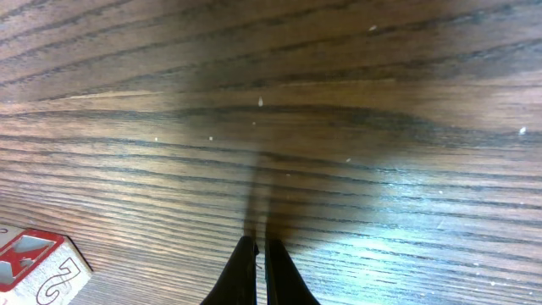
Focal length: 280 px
The scene depth at the point at (305, 64) is 0.059 m.
The scene depth at the point at (420, 259) is 0.081 m.
The scene depth at the point at (185, 24) is 0.062 m.
The scene depth at the point at (59, 217) is 0.128 m.
